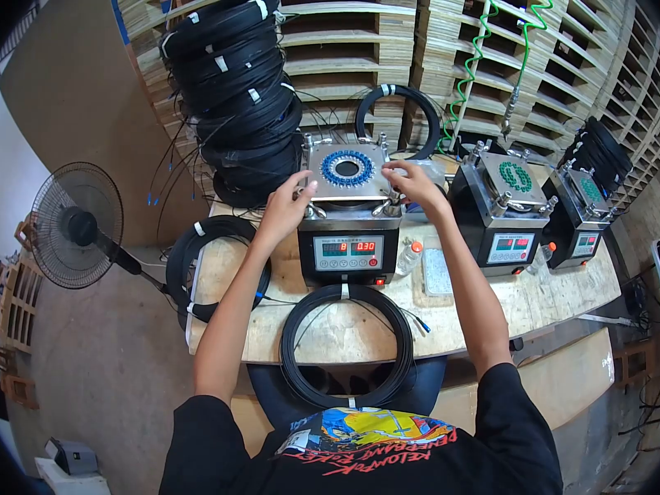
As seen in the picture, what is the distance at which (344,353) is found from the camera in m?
0.590

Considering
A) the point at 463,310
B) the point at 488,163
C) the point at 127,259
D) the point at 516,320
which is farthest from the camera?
the point at 127,259

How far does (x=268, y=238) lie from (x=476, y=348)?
380 millimetres

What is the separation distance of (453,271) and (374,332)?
1.002 ft

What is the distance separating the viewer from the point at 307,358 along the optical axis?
58.8cm

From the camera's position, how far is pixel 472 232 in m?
0.591

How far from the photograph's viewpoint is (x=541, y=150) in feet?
3.210

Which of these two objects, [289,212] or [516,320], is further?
[516,320]

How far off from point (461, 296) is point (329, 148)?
1.406 ft

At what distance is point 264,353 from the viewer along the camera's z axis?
0.590m

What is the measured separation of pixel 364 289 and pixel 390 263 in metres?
0.096

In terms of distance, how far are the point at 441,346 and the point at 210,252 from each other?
72.8 cm

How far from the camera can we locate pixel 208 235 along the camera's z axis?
0.716 meters

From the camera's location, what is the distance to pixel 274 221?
0.401m

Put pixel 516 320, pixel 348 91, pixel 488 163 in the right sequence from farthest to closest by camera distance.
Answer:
pixel 348 91 > pixel 516 320 > pixel 488 163

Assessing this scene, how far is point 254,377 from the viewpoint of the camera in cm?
62.2

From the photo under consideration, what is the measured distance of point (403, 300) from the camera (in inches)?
25.58

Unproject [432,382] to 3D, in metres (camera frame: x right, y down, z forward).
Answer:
(0.283, 0.380, 0.592)

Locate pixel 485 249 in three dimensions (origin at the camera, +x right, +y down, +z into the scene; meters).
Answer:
(0.389, 0.006, 0.550)

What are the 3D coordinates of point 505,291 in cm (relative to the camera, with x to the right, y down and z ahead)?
(53.4, 13.9, 63.3)

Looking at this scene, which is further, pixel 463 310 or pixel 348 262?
pixel 348 262

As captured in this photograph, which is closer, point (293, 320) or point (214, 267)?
point (293, 320)

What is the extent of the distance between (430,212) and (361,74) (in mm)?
748
